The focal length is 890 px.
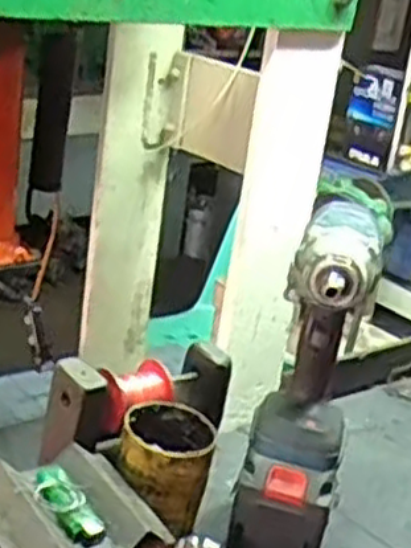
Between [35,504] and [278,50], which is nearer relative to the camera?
[35,504]

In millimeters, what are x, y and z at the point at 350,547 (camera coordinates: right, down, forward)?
(128, 243, 815)

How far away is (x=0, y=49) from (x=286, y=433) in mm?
463

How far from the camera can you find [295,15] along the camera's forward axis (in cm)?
93.8

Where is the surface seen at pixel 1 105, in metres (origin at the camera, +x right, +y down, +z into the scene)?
(-0.206, -0.171, 0.887)

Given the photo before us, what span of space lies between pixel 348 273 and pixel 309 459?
0.163 metres

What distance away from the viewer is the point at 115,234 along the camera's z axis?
4.346ft

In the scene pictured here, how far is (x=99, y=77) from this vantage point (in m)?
1.207

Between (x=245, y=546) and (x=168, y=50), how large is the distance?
2.366ft

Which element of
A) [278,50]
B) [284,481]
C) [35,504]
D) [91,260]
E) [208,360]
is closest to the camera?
[35,504]

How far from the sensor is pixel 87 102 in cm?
121.6

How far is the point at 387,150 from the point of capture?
2272mm

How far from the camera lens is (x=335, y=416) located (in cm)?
75.4

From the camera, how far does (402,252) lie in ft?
5.522

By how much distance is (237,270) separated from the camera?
113.3cm

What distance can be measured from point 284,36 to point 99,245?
18.92 inches

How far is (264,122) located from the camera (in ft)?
3.431

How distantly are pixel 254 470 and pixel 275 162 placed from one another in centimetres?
45.4

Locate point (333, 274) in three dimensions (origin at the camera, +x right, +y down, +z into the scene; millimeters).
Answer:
(90, 0, 640)

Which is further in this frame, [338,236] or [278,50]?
[278,50]

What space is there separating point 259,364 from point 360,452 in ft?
0.748

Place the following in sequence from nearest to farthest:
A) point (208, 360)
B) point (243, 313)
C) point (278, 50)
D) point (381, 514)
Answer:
point (208, 360)
point (381, 514)
point (278, 50)
point (243, 313)
